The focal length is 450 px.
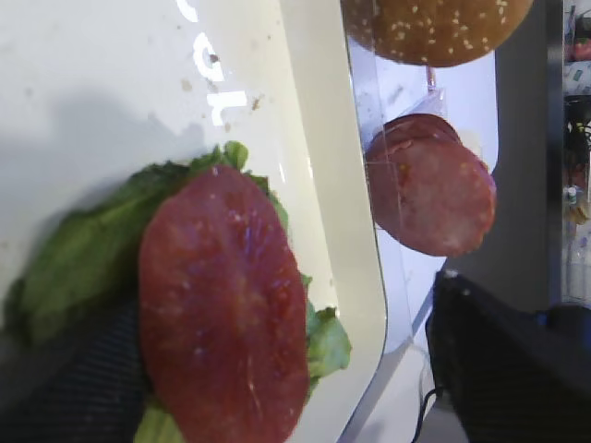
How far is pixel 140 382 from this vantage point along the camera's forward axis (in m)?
0.092

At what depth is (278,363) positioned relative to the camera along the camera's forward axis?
0.120 metres

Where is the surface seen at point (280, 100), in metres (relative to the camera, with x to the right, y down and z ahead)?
(-0.007, -0.043, 0.194)

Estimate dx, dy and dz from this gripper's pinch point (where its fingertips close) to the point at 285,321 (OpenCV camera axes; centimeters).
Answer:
(-0.4, 0.6, 0.7)

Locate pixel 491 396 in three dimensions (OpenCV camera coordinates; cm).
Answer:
(3.4, 3.4, 7.9)

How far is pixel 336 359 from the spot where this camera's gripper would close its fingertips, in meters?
0.045

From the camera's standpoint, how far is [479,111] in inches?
20.41

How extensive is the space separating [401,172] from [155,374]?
0.162 metres

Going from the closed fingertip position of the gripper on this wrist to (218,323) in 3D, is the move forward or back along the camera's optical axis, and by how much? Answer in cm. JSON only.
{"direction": "back", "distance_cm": 2.1}

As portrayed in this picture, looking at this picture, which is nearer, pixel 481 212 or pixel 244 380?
pixel 244 380

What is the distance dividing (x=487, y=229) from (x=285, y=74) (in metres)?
0.119

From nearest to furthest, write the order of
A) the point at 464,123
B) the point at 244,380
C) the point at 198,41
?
1. the point at 244,380
2. the point at 198,41
3. the point at 464,123

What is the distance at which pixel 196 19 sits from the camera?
15.2cm

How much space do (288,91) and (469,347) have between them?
0.458ft

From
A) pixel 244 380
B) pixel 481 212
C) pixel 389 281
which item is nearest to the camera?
pixel 244 380

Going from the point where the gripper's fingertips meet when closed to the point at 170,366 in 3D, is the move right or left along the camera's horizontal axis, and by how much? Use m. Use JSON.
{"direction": "left", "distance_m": 0.028}

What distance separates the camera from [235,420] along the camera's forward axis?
0.102 m

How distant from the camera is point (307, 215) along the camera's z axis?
0.709 feet

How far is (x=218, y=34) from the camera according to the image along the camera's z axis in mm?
161

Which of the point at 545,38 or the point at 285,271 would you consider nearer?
the point at 285,271

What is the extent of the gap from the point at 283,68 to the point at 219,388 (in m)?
0.137

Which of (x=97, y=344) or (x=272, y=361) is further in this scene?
(x=272, y=361)

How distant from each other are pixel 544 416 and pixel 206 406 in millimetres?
66

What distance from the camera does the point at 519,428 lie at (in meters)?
0.069

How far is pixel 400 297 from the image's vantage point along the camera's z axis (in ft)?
0.808

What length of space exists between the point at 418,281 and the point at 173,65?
0.920ft

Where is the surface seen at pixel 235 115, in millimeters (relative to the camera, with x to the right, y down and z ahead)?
(-23, -32, 171)
